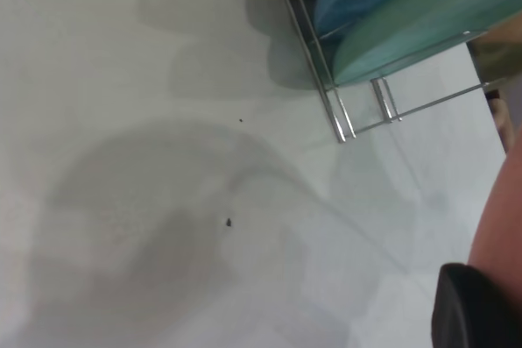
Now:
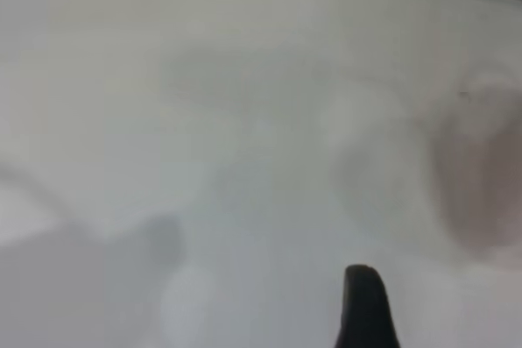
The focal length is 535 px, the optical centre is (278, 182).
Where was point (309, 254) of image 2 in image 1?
out of view
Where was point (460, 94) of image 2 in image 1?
[227, 209]
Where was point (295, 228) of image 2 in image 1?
out of view
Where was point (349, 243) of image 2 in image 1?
out of view
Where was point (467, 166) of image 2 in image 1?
[258, 302]
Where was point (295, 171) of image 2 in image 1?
out of view
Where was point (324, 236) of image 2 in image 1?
out of view
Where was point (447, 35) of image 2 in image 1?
[193, 138]
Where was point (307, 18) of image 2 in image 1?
out of view
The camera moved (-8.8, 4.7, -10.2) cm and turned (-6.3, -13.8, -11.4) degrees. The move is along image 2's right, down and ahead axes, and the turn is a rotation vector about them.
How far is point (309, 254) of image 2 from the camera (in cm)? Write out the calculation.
Same point in image 1: out of view, so can't triangulate
Estimated depth ≈ 30.0 cm
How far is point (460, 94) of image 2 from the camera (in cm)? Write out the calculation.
Same point in image 1: (227, 209)
Lens distortion: small
With the camera's turn undone = (227, 209) rotated by (6.3, 13.8, 11.4) degrees = (357, 152)
Parallax in x = 357 − 460 = -103 px
Pixels from centre = 357 − 278 = 79 px
Depth = (focal length × move right − pixels from centre × move ahead) ÷ parallax = (535 × (-8.8) − 79 × (-10.2)) ÷ (-103) = (-4708 − (-805.8)) ÷ (-103) = -3902.2 ÷ (-103) = 37.9 cm
